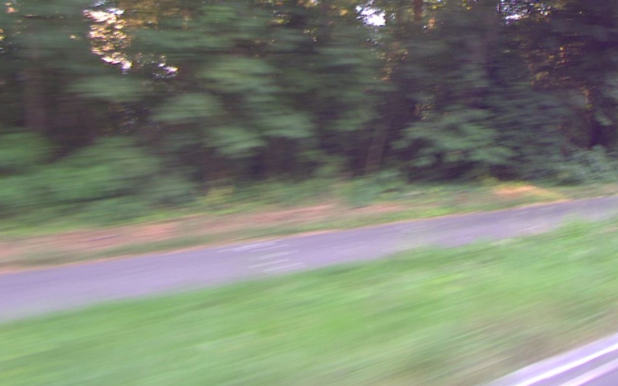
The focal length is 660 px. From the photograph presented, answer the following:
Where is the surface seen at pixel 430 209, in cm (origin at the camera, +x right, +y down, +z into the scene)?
(186, 25, 997)

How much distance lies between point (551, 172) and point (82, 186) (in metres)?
9.75

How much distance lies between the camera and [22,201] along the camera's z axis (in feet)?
29.8

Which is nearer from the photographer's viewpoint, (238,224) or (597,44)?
(238,224)

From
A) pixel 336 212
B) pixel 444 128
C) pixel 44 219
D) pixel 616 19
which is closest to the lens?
pixel 44 219

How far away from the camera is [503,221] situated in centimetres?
917

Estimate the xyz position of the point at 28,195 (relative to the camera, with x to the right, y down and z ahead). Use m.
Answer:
(-3.39, 0.00, 8.63)

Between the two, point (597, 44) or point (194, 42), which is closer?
point (194, 42)

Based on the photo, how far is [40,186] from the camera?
407 inches

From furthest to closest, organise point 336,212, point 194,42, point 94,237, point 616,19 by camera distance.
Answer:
point 616,19, point 194,42, point 336,212, point 94,237

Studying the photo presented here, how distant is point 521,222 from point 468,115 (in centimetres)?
369

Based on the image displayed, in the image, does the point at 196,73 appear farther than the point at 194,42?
No

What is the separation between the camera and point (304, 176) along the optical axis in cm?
1232

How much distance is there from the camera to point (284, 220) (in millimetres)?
8957

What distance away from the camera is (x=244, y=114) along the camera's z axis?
10.2 m

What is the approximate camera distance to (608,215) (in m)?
8.82

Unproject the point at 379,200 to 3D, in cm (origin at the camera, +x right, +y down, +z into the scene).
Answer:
(113, 12, 1050)

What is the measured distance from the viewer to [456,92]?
13.7 meters

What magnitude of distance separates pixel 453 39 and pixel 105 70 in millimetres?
6907

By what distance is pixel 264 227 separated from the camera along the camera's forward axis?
857 centimetres

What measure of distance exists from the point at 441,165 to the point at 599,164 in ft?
15.5

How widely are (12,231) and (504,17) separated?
1229 cm

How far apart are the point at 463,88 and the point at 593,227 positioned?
6.45m
